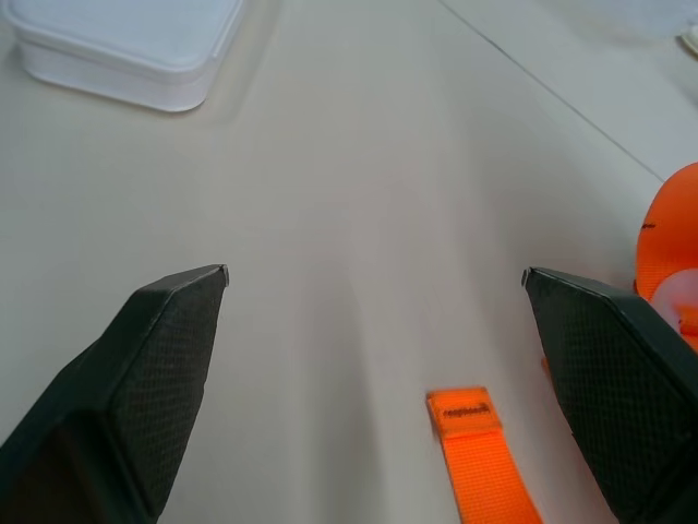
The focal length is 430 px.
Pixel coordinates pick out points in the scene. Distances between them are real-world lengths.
Q: If I drew a straight line from point x=441, y=226 to point x=363, y=293, how long would it be?
A: Roughly 60 mm
Q: How far is point x=659, y=292 from me, looking through this camera?
A: Roughly 170 mm
Q: If I'm looking through this camera, how far away is point x=298, y=455?
A: Roughly 136 mm
Q: Is the camera closer to point x=670, y=495 than to point x=76, y=44? (Y/N)
A: Y
